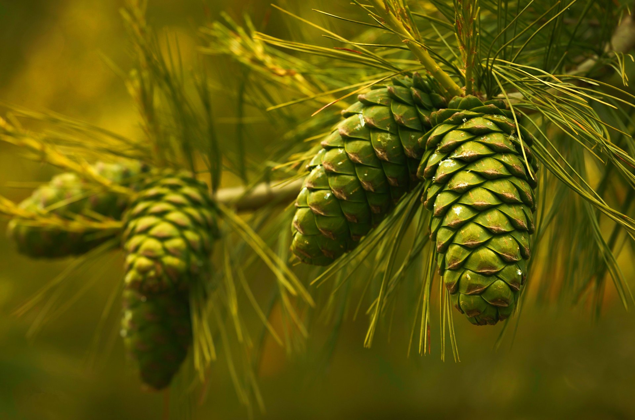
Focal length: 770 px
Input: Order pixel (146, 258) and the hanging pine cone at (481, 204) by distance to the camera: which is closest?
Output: The hanging pine cone at (481, 204)
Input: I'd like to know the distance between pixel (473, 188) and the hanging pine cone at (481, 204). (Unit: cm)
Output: ~0.9 cm
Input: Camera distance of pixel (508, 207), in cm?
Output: ~35.4 cm
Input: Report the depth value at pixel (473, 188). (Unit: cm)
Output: ~35.6 cm
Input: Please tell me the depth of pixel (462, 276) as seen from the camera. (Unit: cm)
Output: ~34.9 cm
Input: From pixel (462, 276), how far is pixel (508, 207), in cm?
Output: ~3.8 cm
